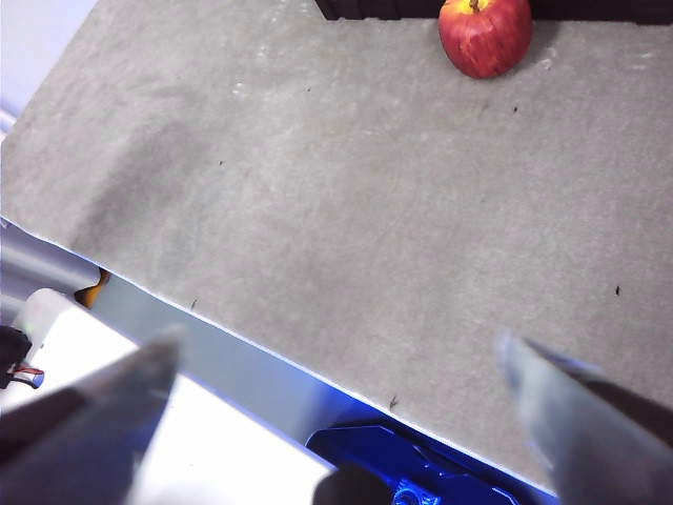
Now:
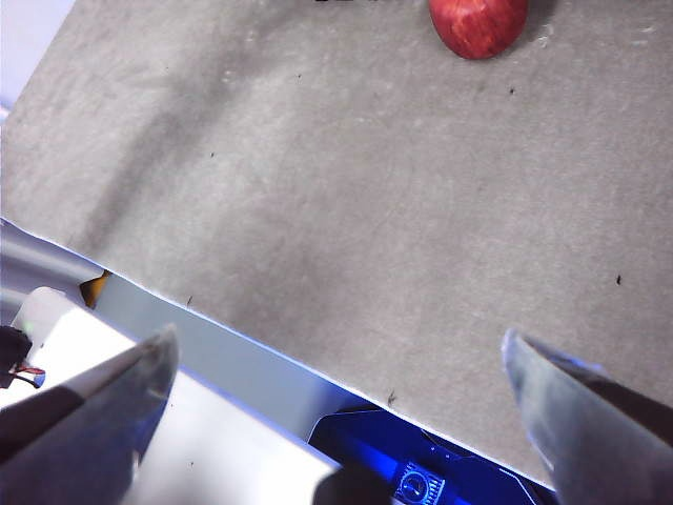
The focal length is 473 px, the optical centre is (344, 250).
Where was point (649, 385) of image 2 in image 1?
[646, 393]
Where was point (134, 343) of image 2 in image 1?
[135, 345]
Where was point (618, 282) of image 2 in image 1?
[617, 293]
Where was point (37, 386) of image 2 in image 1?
[35, 387]
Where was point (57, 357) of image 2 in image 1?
[57, 358]
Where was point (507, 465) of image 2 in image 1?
[507, 469]
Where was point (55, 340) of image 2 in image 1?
[54, 340]
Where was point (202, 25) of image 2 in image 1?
[214, 39]
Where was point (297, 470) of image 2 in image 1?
[295, 473]
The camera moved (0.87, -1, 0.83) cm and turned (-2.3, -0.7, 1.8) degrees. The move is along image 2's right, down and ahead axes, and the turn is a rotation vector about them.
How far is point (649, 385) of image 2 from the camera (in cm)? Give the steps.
Match in image 1: (646, 393)
Lens distortion: small
With the camera's turn undone = (646, 393) rotated by (2.3, 0.7, -1.8) degrees = (655, 364)
Disparity in y = 364 - 385 = -21 px
Pixels from centre = 364 - 250 = 114 px
Depth = (focal length * move down - pixels from centre * move ahead) / disparity = (473 * (-1) - 114 * 0.83) / (-21) = (-473 - 94.62) / (-21) = -567.62 / (-21) = 27.0 cm
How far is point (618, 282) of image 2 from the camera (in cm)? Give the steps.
Match in image 1: (617, 293)
Lens distortion: small
With the camera's turn undone = (617, 293) rotated by (2.3, 0.7, -1.8) degrees = (625, 265)
Disparity in y = 265 - 282 = -17 px
Pixels from centre = 265 - 250 = 15 px
Depth = (focal length * move down - pixels from centre * move ahead) / disparity = (473 * (-1) - 15 * 0.83) / (-17) = (-473 - 12.45) / (-17) = -485.45 / (-17) = 28.6 cm
